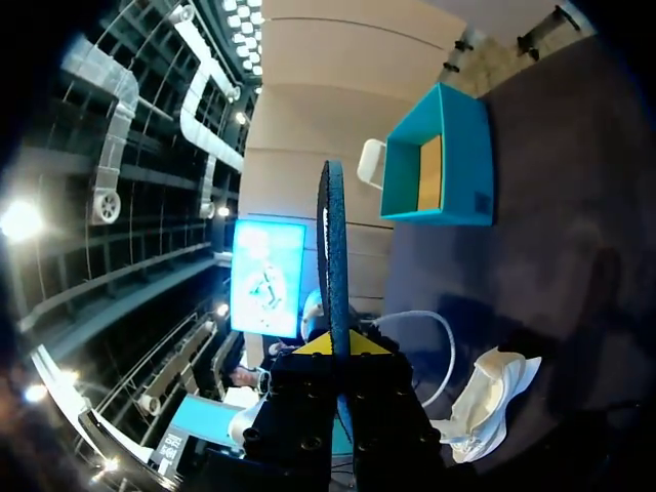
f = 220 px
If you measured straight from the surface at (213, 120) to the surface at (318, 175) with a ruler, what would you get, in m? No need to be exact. 4.9 m
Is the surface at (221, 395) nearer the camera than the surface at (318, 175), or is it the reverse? the surface at (318, 175)
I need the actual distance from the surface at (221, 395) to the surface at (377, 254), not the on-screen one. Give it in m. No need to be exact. 6.6 m
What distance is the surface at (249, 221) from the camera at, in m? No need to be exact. 1.8 m
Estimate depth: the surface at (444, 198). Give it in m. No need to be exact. 0.3 m
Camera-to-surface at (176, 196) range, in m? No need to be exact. 4.1 m
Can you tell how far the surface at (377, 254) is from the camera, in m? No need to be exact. 2.2 m
